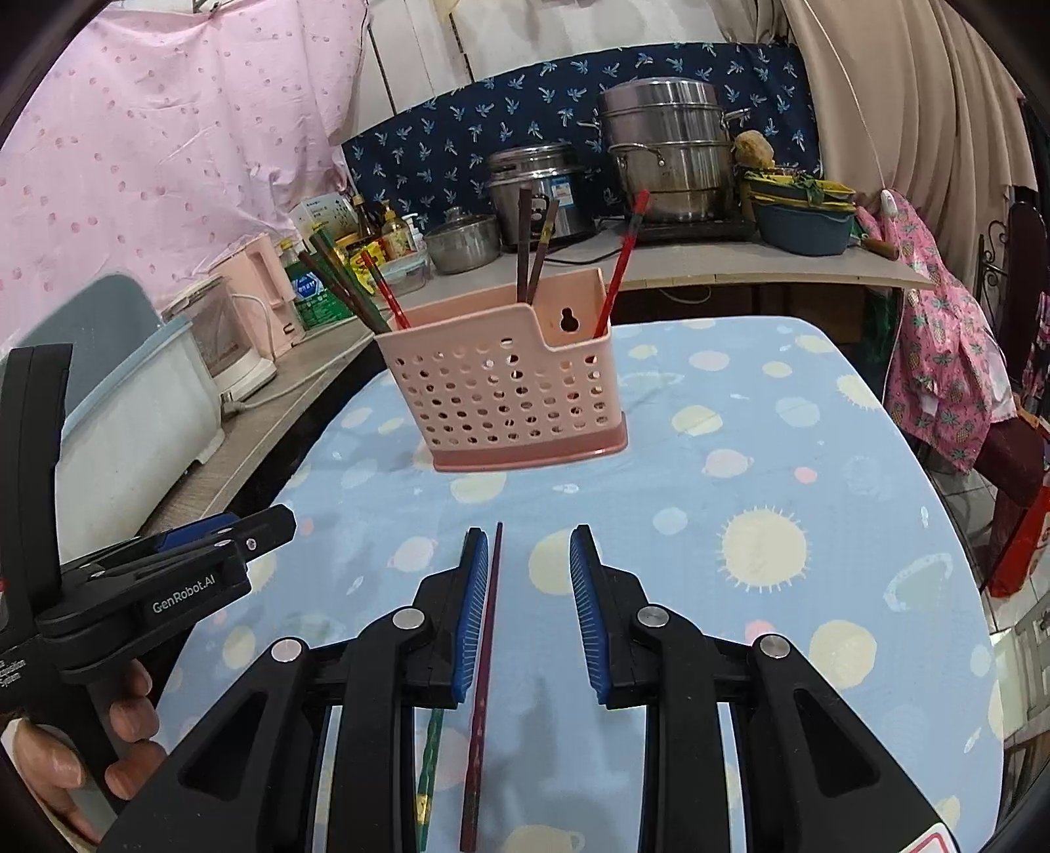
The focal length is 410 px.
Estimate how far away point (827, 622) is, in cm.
17.5
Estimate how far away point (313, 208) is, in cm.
93.8
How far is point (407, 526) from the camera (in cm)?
33.6
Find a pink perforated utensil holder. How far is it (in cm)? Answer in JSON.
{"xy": [504, 383], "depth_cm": 31.2}
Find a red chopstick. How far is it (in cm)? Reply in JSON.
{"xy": [643, 197], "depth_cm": 26.7}
